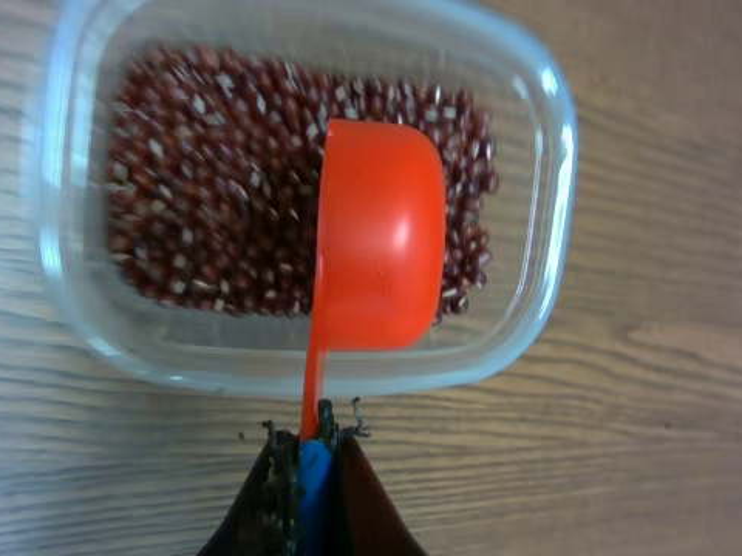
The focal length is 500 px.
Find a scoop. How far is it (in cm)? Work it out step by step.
Location: (381, 210)
Endpoints: (315, 279), (439, 289)
Apparent size = √((439 − 315)² + (289 − 279)²) = 124 px
Physical size ≈ 3.0 cm
Depth = focal length × physical size ÷ apparent size = 500 × 3.0 ÷ 124 = 12.1 cm
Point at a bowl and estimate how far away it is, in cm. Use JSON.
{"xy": [445, 40], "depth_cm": 22.8}
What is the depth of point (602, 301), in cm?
28.2
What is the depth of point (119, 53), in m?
0.18
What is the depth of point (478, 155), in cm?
18.7
